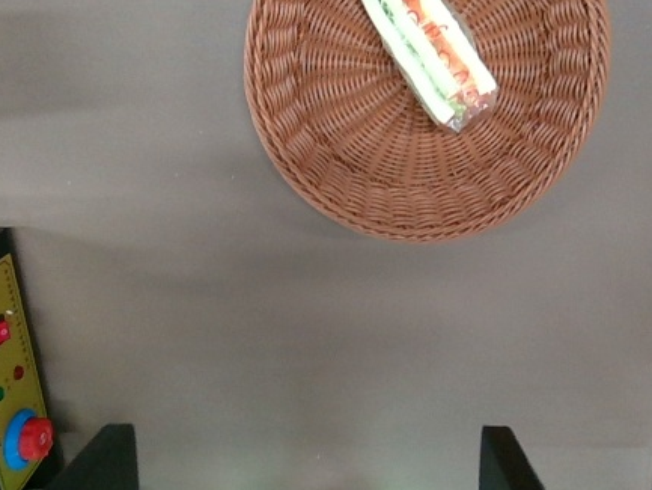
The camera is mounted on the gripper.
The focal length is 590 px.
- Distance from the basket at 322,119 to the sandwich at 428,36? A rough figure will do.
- approximately 14 centimetres
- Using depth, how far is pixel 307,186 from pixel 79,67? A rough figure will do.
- approximately 23 centimetres
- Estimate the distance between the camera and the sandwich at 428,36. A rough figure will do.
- approximately 42 centimetres
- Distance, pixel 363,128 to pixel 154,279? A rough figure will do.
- approximately 26 centimetres
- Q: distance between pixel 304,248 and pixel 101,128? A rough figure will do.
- approximately 22 centimetres
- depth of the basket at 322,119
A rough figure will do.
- approximately 53 centimetres
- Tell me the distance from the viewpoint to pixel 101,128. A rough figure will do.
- approximately 55 centimetres
